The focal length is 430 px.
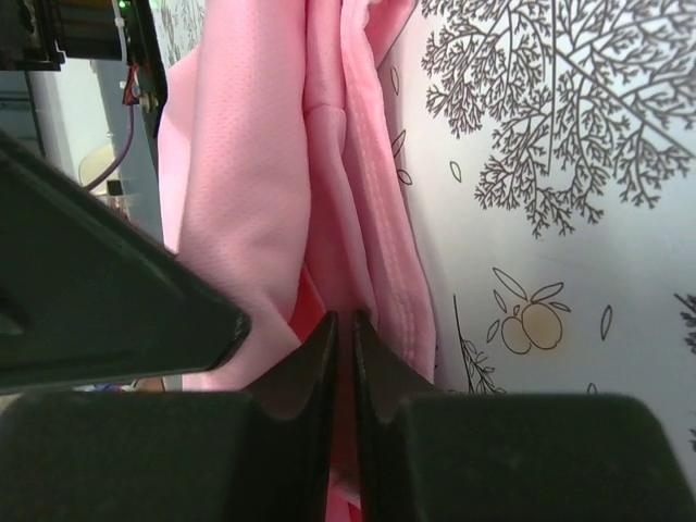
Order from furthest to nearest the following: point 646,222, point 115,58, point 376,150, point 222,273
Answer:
1. point 115,58
2. point 376,150
3. point 222,273
4. point 646,222

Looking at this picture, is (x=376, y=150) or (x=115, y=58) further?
(x=115, y=58)

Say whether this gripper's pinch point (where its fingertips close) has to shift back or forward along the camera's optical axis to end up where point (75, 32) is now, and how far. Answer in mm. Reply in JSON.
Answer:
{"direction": "forward", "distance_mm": 210}

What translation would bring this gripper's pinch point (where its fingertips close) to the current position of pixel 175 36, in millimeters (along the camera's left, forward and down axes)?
(117, 142, -177)

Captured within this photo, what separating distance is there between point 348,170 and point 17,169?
0.265ft

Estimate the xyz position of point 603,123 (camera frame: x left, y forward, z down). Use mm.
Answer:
(-44, 74, -25)

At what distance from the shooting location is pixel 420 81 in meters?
0.108

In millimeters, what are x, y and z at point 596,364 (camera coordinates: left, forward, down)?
(-48, 82, 19)

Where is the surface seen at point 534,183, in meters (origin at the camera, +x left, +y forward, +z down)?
(-0.038, 0.087, -0.017)

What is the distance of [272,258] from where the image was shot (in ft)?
0.337

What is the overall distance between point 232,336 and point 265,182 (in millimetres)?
42

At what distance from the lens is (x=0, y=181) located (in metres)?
0.072

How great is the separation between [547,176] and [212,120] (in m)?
0.076

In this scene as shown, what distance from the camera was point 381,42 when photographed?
116mm

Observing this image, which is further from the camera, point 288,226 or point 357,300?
point 357,300

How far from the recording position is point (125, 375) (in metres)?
0.073

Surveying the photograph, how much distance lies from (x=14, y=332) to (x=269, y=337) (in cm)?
4.7

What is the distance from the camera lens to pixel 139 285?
75 mm

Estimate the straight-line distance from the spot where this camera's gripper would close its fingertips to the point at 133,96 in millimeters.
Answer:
399

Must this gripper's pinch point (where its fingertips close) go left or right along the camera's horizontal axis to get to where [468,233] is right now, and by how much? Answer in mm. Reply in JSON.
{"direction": "right", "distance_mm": 31}

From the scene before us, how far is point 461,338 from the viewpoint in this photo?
0.112 metres

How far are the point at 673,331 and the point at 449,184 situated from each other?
2.19 inches

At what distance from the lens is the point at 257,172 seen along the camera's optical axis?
0.102 meters

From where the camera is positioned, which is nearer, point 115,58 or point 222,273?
point 222,273

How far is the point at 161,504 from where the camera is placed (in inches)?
1.24

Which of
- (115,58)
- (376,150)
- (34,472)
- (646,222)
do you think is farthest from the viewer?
(115,58)

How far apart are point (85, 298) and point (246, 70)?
66 mm
